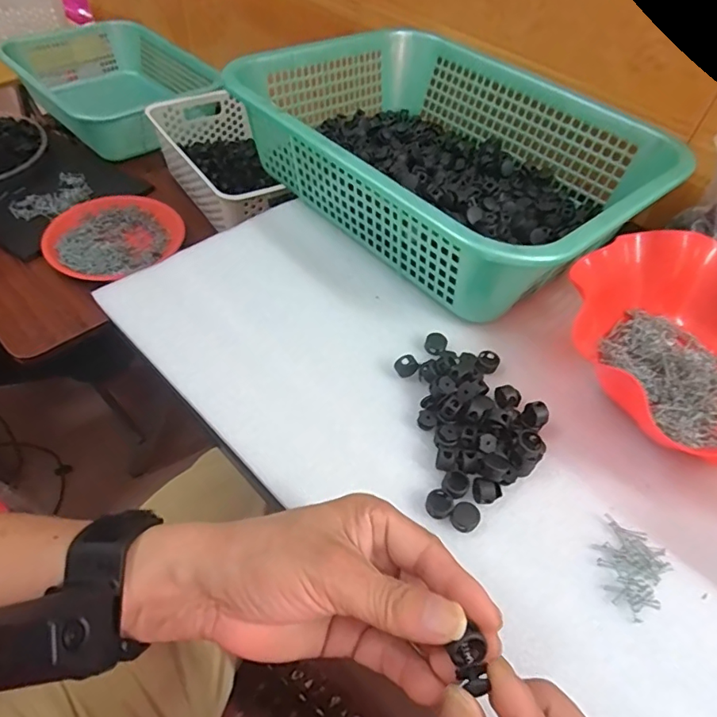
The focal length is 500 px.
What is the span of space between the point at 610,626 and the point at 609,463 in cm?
11.1

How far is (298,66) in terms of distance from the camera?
557mm

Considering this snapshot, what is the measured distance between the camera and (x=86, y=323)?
2.229ft

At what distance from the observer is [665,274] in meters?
0.44

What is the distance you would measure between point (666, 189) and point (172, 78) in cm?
111.4

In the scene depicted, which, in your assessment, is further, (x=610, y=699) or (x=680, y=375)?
(x=680, y=375)

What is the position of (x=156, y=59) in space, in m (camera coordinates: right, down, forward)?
(-0.450, -0.665, 1.123)

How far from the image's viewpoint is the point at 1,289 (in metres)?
0.71

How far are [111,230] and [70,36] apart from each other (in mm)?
616

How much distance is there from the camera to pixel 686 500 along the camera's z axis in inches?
13.58

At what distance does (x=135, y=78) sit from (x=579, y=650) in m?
1.33

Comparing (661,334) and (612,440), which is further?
(661,334)

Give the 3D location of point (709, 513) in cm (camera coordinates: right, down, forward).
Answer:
(23.6, 10.4, 33.9)

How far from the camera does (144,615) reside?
24.4 centimetres

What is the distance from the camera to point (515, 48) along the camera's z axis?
0.57 metres

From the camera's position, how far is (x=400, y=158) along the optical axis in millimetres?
504

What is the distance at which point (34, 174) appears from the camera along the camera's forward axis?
2.681 ft

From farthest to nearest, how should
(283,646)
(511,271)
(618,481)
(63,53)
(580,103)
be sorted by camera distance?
(63,53), (580,103), (511,271), (618,481), (283,646)

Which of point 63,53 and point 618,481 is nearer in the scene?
point 618,481

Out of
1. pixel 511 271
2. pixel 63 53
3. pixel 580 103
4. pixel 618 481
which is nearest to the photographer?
pixel 618 481

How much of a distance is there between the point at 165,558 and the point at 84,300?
1.913 feet

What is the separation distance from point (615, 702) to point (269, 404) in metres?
0.27

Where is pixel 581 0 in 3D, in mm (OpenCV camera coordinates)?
(224, -359, 505)
